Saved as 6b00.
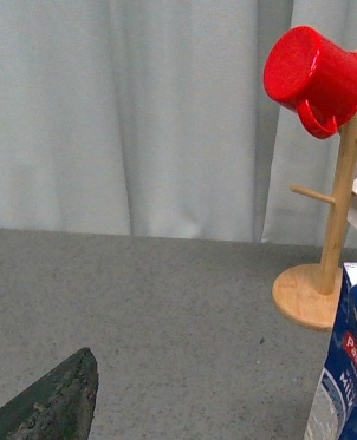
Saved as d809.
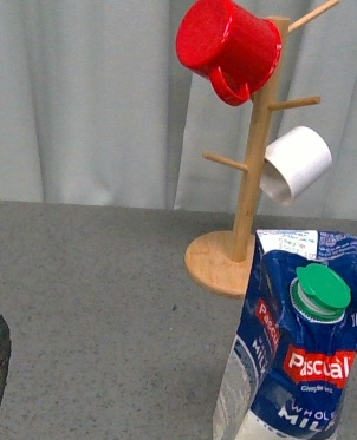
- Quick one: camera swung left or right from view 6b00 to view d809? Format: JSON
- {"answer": "right"}
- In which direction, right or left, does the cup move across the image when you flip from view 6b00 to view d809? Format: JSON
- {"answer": "left"}
